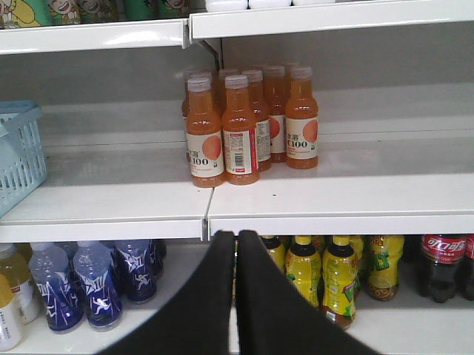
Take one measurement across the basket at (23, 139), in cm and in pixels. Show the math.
Physical size ~ 19.6 cm
Edge pixels: (23, 100), (23, 199)
Size in pixels = 199 - 100 = 99 px
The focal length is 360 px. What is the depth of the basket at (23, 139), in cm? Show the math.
Distance = focal length * physical size / size in pixels = 360 * 19.6 / 99 = 71.3 cm
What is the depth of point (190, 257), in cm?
97.6
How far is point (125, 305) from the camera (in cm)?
82.3
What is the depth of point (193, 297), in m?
0.077
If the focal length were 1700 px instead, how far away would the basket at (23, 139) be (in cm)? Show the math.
Distance = focal length * physical size / size in pixels = 1700 * 19.6 / 99 = 336.6 cm
